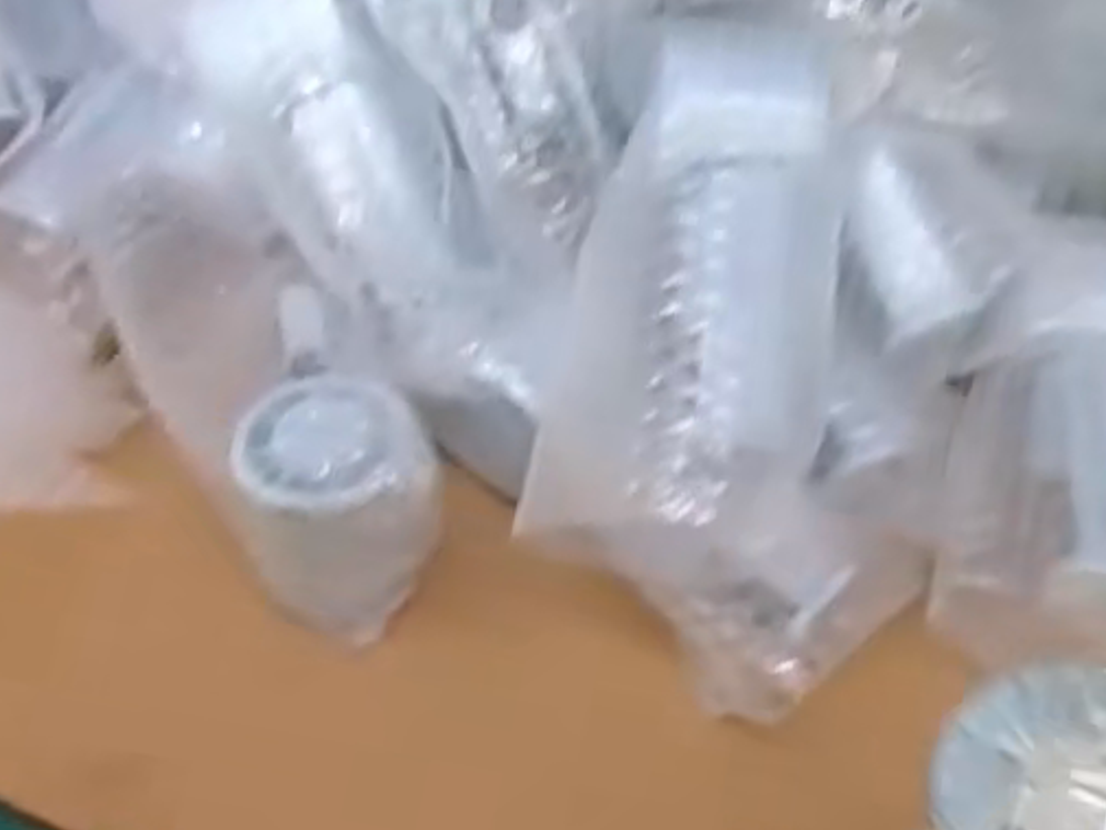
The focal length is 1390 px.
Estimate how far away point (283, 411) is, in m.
0.447
